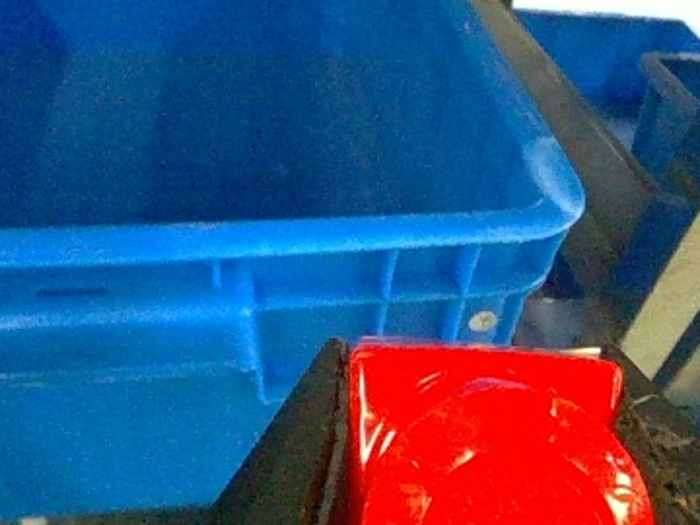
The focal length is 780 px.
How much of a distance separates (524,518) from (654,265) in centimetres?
38.6

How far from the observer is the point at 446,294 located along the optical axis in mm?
248

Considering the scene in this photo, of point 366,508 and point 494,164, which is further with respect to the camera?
point 494,164

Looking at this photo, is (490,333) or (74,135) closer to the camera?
(490,333)

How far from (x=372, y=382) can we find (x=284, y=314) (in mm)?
160

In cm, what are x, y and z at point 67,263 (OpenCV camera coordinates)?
(-7.5, 0.0, 21.1)

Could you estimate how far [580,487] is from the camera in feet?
0.227

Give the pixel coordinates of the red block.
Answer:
[490,502]

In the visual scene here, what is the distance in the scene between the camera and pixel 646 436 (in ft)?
0.262

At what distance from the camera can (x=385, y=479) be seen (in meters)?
0.070

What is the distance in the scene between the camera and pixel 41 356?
23.1cm

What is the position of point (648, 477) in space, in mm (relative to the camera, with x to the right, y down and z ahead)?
(29, 21, 77)

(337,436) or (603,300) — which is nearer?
(337,436)

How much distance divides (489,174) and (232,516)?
25.8 centimetres

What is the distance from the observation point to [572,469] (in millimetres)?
70

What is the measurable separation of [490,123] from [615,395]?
0.238m

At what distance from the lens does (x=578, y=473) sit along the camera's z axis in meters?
0.070

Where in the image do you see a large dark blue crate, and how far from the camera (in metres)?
[144,104], 0.586 metres

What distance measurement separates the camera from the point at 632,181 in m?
0.521
